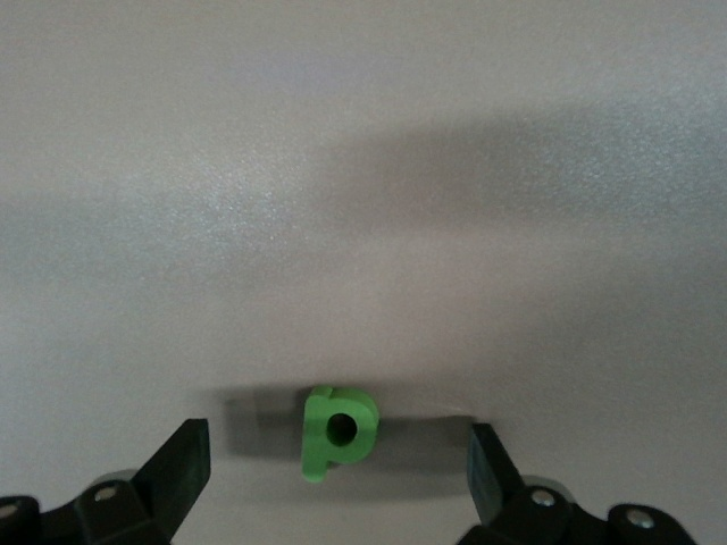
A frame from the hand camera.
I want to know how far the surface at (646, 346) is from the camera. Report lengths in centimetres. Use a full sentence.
The surface at (646, 346) is at a depth of 13.8 cm.

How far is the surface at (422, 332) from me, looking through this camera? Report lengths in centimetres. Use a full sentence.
In this image, the depth of the surface at (422, 332) is roughly 14.4 cm.

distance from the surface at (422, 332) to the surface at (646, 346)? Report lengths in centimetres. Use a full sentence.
Measured in 3D, the distance from the surface at (422, 332) to the surface at (646, 346) is 7.1 cm.

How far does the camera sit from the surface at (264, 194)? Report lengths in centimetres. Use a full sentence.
The surface at (264, 194) sits 14.0 cm from the camera.

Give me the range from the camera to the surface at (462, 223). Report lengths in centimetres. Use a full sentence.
The distance between the lens and the surface at (462, 223) is 13.6 cm.

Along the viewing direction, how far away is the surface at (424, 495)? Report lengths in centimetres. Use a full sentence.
The distance between the camera and the surface at (424, 495) comes out to 15.6 cm.

